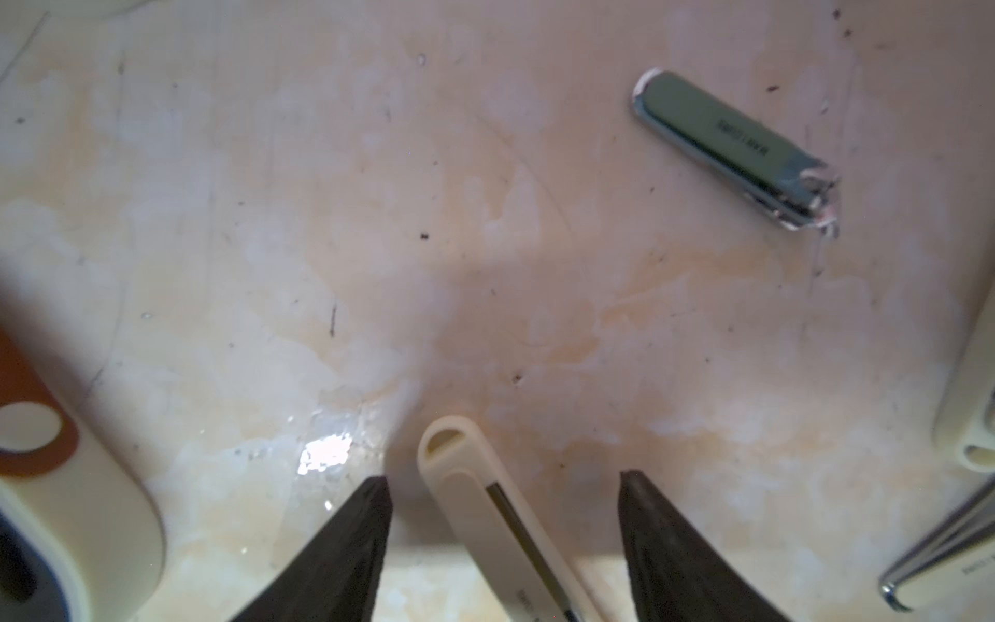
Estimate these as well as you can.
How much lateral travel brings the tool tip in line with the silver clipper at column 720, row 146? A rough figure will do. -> I'd say 6 cm right.
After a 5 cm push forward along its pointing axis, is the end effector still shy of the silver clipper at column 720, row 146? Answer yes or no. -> No.
